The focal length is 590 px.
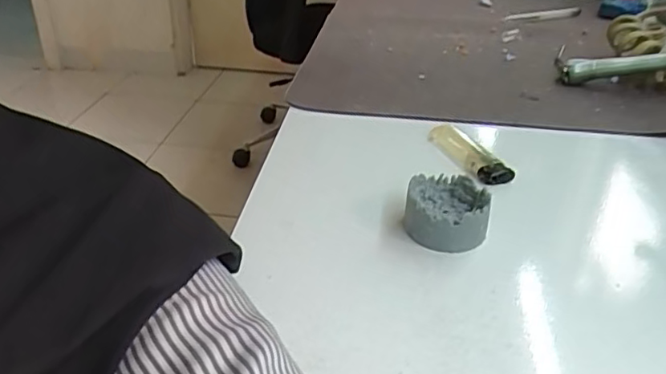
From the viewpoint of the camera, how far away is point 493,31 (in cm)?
71.1

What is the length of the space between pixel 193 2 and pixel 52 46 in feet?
1.861

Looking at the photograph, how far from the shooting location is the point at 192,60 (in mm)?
2235

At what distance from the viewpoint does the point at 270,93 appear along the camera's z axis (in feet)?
6.671

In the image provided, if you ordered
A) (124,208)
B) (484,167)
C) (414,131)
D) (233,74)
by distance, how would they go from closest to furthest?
(124,208), (484,167), (414,131), (233,74)

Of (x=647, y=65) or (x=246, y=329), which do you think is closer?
(x=246, y=329)

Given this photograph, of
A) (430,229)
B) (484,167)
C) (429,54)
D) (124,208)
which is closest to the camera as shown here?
(124,208)

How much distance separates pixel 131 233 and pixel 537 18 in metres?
0.604

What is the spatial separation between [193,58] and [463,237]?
2.062 metres

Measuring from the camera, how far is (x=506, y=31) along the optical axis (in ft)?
2.061

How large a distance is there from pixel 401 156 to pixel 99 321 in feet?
1.086

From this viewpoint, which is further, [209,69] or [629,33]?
[209,69]

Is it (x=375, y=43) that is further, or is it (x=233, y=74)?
(x=233, y=74)

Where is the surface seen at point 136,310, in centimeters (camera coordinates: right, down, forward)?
(-7.0, 4.4, 20.8)

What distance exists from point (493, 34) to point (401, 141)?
29.7cm

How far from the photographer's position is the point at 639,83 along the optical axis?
1.747 feet

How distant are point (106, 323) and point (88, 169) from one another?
9.1cm

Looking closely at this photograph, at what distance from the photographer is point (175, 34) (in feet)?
7.383

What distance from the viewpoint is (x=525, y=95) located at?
53.6 cm

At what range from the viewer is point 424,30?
66.4cm

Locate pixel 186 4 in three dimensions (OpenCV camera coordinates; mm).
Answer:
(-551, -687, 2205)

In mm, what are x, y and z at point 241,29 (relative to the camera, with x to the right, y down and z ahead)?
(-324, -556, 2067)

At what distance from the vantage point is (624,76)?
1.720 feet
